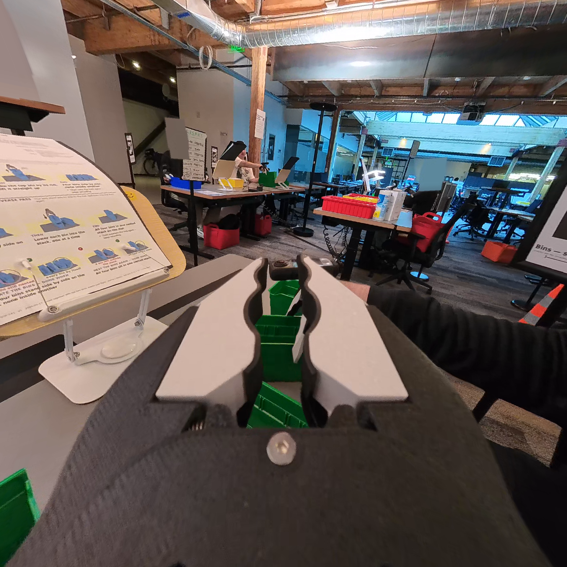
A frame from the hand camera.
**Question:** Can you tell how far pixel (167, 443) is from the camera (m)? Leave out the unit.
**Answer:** 0.050

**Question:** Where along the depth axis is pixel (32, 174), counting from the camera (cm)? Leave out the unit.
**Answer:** 42.0

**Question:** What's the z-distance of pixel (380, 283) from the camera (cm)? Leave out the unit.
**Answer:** 247.5

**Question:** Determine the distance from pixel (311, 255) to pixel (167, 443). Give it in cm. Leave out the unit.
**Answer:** 314.5

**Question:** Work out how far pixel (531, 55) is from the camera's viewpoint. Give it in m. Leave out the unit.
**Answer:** 2.799

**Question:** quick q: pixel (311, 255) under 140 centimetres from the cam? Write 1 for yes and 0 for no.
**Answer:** 0

